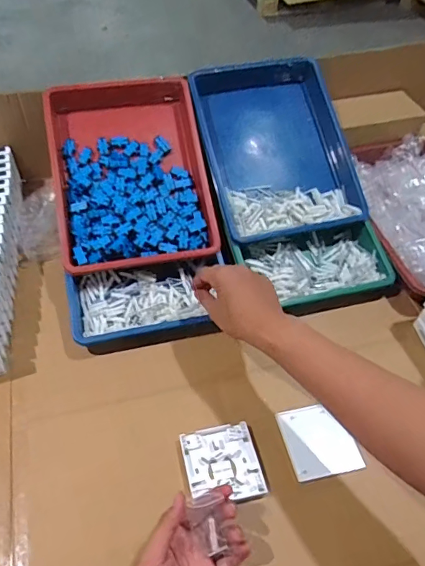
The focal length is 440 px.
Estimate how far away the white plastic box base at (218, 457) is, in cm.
53.6
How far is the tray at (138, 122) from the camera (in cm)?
71.0
